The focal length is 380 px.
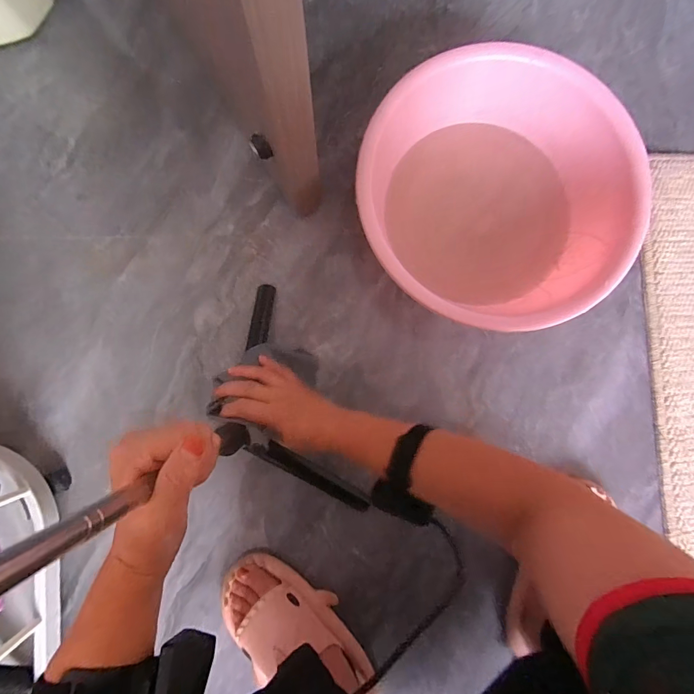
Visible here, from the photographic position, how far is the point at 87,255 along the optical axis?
57.6 centimetres

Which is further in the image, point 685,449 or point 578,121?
point 685,449

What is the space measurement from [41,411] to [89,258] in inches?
9.25

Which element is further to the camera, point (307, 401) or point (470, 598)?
point (470, 598)

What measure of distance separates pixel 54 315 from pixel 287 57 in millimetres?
528

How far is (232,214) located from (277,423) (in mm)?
339

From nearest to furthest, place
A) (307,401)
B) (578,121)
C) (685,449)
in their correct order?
(307,401) → (578,121) → (685,449)

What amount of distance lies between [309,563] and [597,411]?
486 millimetres

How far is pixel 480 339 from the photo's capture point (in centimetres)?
58.4

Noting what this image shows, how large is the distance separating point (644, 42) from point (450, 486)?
2.665ft

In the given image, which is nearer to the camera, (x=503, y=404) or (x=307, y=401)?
(x=307, y=401)

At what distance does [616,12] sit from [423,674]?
1.098m

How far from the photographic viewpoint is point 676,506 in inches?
22.74

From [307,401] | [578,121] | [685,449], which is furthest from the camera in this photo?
[685,449]

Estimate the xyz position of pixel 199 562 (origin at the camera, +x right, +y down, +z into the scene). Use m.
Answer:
(-0.209, 0.305, 0.540)

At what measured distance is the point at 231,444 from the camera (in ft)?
1.348

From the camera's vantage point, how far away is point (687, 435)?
586 millimetres

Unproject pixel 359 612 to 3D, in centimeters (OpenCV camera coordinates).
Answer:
(1.7, 38.2, 55.0)

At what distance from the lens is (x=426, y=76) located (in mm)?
499

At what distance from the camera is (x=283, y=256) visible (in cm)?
58.5

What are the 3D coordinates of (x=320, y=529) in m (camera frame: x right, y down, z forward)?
(-0.038, 0.263, 0.550)

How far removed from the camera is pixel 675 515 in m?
0.576

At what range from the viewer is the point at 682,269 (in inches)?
24.05
